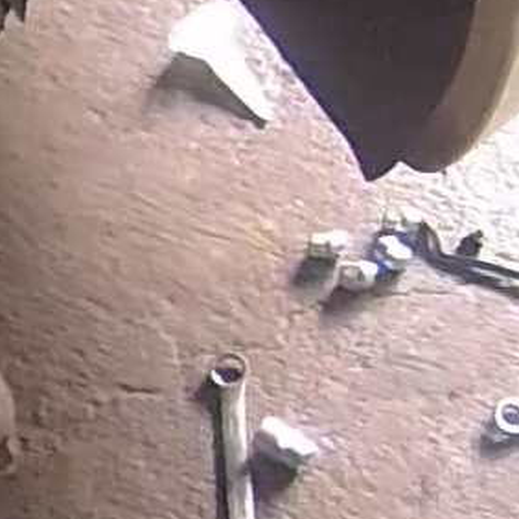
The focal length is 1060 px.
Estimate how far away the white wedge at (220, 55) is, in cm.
89.7
